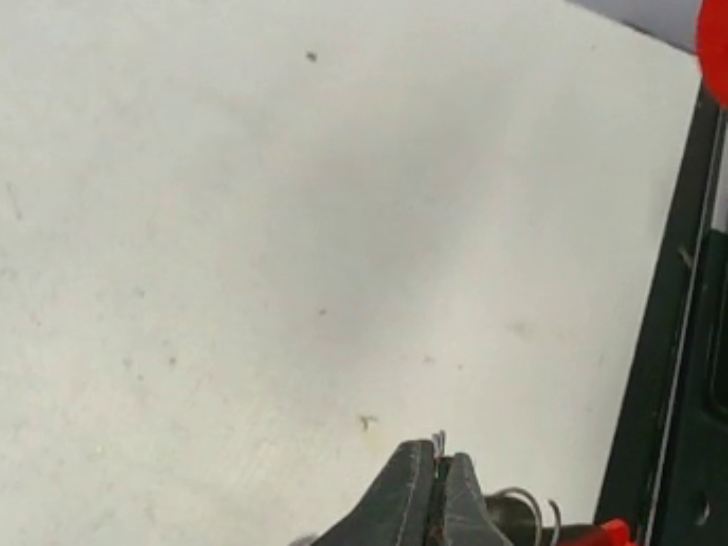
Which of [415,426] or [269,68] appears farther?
[269,68]

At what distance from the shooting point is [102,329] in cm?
36.5

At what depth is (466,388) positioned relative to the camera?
0.375 metres

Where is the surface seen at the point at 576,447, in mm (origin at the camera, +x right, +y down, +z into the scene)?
(96, 78, 362)

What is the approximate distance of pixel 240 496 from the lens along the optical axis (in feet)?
1.055

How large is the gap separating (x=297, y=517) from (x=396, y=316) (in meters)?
0.115

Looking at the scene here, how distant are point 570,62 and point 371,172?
200 mm

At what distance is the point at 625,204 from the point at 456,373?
0.176m

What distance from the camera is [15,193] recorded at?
16.06 inches

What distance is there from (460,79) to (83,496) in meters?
0.345

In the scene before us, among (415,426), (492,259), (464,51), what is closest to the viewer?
(415,426)

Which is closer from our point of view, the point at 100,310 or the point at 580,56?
the point at 100,310

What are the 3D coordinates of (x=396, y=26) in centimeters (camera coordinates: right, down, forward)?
(2.3, -15.9, 56.3)

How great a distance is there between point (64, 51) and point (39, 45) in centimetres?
1.3

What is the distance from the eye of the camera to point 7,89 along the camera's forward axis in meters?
0.455

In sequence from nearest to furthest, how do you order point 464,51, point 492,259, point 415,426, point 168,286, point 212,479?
1. point 212,479
2. point 415,426
3. point 168,286
4. point 492,259
5. point 464,51

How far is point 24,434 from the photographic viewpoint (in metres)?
0.326

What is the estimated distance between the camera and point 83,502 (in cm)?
31.0

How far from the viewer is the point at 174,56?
19.62 inches

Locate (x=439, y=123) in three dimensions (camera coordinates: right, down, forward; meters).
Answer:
(0.045, -0.087, 0.502)

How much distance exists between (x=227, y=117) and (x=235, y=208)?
6.9 centimetres

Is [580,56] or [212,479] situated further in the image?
[580,56]

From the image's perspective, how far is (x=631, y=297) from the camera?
434 millimetres
